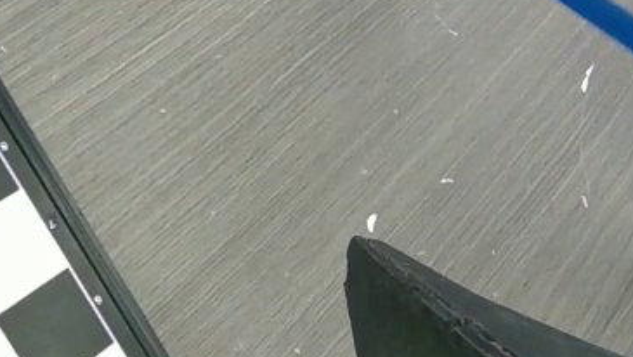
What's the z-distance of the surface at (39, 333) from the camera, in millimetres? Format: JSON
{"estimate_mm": 269}
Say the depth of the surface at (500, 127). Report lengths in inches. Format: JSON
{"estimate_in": 19.4}
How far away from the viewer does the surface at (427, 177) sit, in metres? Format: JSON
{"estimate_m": 0.444}
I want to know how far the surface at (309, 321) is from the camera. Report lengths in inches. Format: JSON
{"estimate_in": 14.8}
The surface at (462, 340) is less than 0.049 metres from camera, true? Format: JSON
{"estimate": false}
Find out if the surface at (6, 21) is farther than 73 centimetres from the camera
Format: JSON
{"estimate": false}
